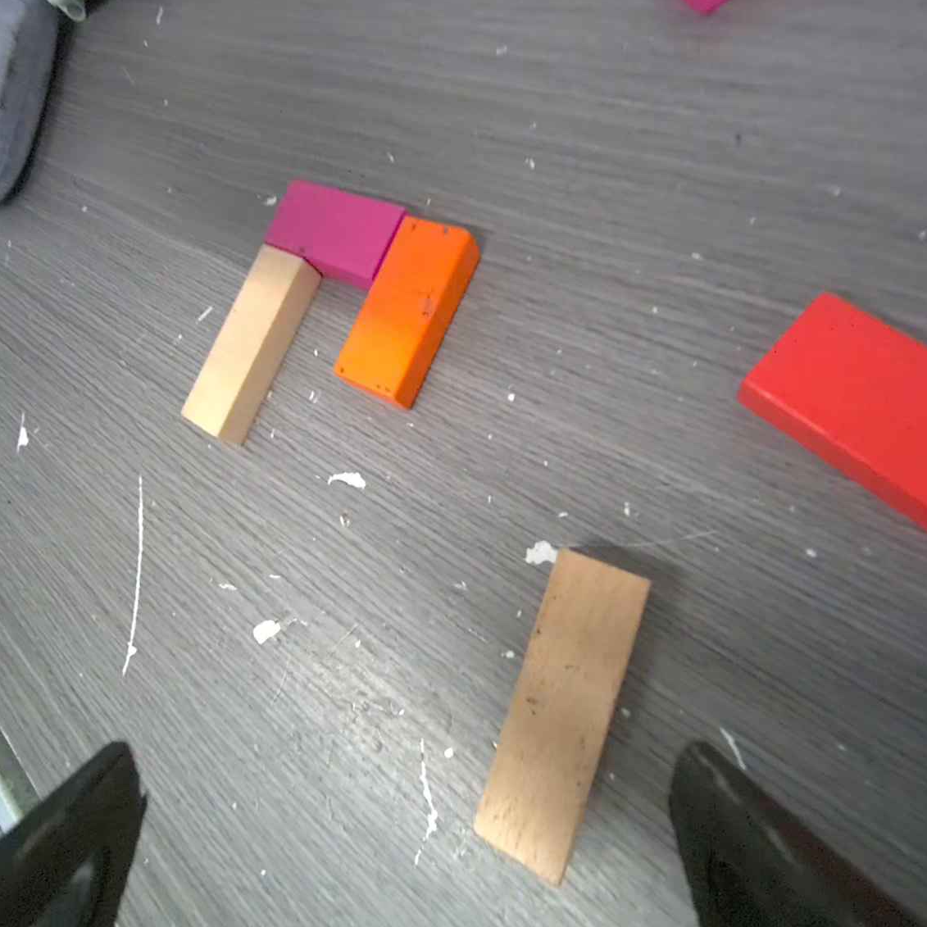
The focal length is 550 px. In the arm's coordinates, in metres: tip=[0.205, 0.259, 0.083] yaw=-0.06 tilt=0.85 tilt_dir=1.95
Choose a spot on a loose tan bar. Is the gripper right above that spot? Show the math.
Loose tan bar: pixel (565, 717)
Going straight down, the gripper lands at: (515, 718)
Gap right in the picture ≈ 0.014 m
Gap up in the picture ≈ 0.001 m
Picture right, in the arm's axes = (cos(yaw), sin(yaw)) = (cos(-0.06), sin(-0.06)) = (0.998, -0.060)
Picture up, in the arm's axes = (-sin(yaw), cos(yaw)) = (0.060, 0.998)
Move = gap right × picture right + gap up × picture up = 0.014 × (0.998, -0.060) + 0.001 × (0.060, 0.998) = (0.014, 0.000) m
Goal = tip + move = (0.205, 0.259) + (0.014, 0.000) = (0.219, 0.259) m
Distance to move = √(0.014² + 0.000²) = 0.014 m
Lined up (within 0.02 m)? 0.014 < 0.02, so yes
